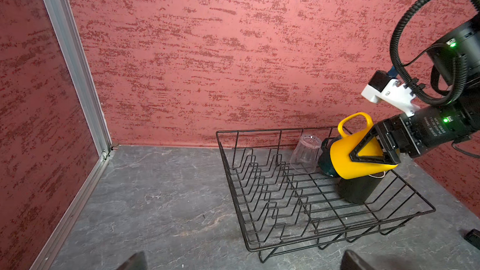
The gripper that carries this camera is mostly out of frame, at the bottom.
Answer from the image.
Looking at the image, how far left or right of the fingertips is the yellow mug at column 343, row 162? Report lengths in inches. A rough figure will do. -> right by 8 in
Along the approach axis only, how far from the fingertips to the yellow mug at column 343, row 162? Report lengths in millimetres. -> 272 mm
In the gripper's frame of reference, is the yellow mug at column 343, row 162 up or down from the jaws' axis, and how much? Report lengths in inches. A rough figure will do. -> down by 4 in
